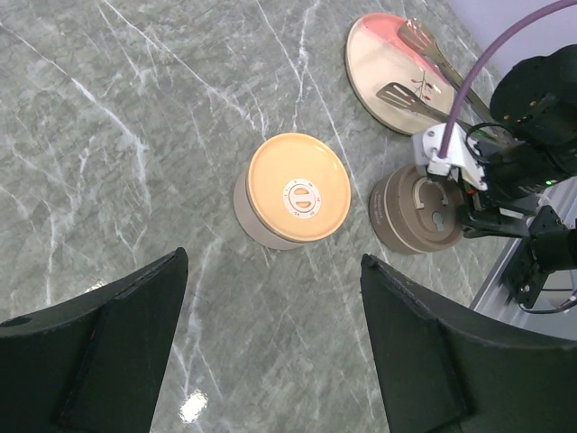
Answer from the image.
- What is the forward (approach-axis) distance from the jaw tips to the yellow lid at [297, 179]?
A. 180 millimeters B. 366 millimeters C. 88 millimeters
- A
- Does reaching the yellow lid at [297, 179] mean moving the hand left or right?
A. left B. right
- B
